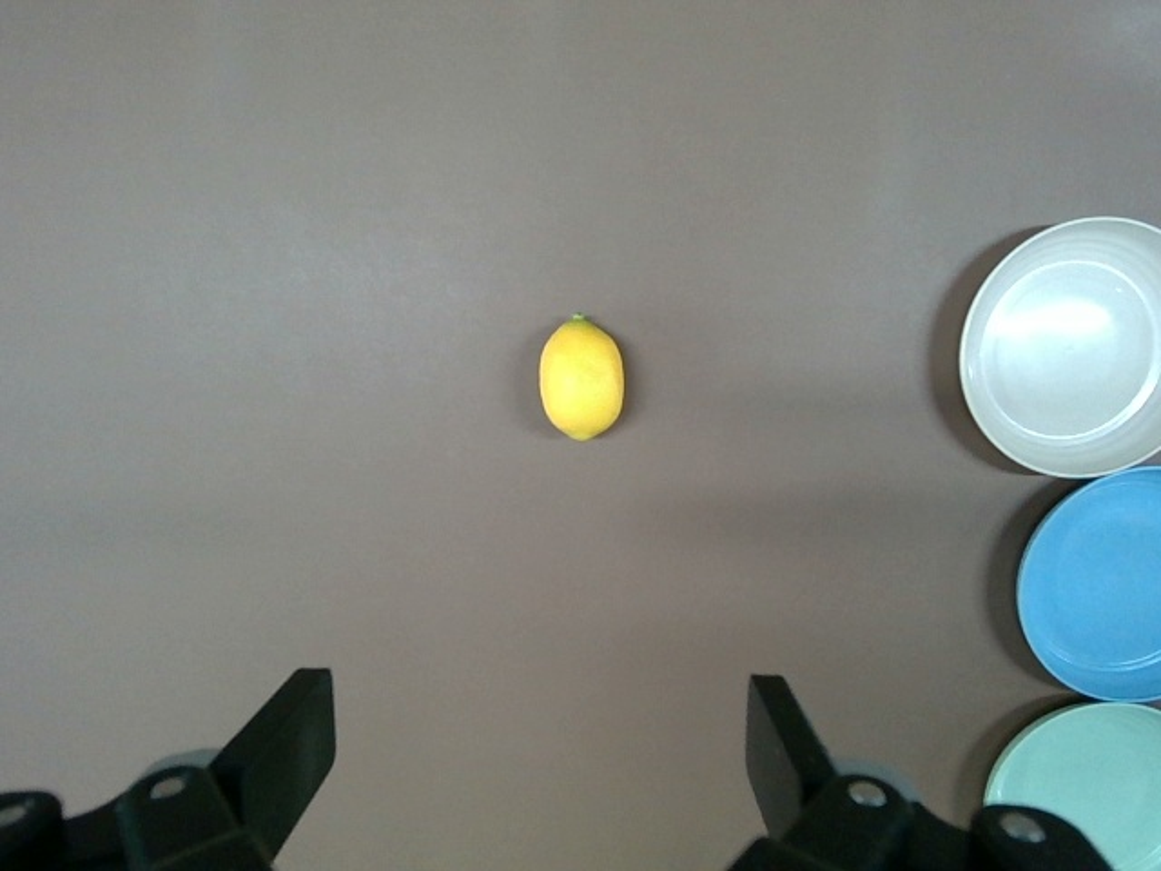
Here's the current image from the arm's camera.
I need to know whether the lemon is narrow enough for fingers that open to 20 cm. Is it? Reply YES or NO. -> YES
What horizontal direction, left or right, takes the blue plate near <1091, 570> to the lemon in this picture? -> left
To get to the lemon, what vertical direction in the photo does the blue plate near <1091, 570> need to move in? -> up
